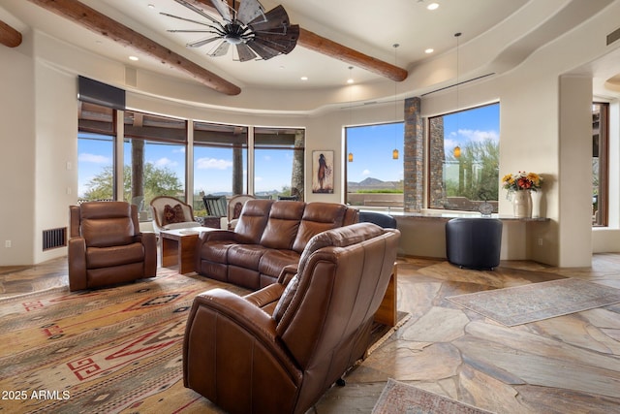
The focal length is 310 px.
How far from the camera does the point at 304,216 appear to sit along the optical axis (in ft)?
13.0

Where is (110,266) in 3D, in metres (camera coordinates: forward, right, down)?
(3.76, -2.41, 0.72)

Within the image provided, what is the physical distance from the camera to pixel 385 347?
7.84 feet

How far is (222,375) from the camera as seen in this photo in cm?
155

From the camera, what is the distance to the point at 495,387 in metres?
1.93

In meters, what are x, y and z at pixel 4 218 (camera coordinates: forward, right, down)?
(4.77, -4.69, 0.18)

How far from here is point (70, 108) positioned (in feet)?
18.2

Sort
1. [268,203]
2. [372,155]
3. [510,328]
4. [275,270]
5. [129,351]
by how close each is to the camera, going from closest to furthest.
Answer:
[129,351] → [510,328] → [275,270] → [268,203] → [372,155]

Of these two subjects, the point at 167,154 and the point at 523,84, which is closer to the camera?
the point at 523,84

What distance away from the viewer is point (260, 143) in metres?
8.70

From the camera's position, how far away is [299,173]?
28.8 ft

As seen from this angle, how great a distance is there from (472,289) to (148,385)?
11.7 ft

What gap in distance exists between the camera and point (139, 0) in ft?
13.8

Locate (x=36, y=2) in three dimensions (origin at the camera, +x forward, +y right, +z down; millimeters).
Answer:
(3586, -3161, -2361)

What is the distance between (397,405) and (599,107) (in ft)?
24.5

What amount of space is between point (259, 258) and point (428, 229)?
3.36 metres

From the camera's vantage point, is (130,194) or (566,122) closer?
(566,122)

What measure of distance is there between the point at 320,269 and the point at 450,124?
260 inches

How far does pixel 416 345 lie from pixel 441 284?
1826 millimetres

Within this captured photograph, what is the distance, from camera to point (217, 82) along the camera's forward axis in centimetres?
664

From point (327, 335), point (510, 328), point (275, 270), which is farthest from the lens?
point (275, 270)

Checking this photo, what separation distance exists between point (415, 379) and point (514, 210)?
426 centimetres

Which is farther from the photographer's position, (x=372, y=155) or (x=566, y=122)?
(x=372, y=155)
